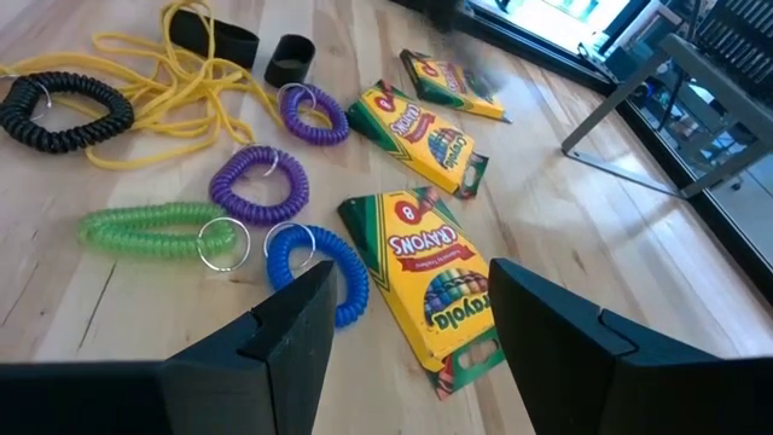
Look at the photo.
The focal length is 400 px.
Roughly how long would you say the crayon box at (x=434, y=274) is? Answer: 0.113 metres
